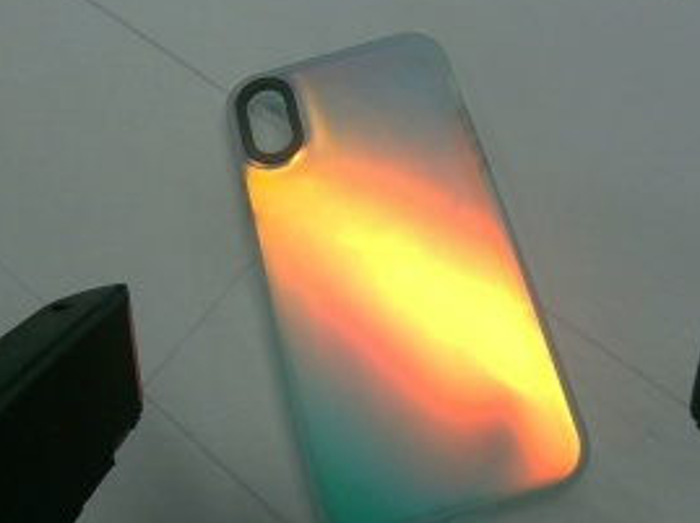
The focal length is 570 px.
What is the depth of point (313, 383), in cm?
16.6
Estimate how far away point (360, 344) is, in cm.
16.8
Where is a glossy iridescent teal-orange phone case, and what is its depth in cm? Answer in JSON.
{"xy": [435, 417], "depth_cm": 16.0}
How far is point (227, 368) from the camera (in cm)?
16.9
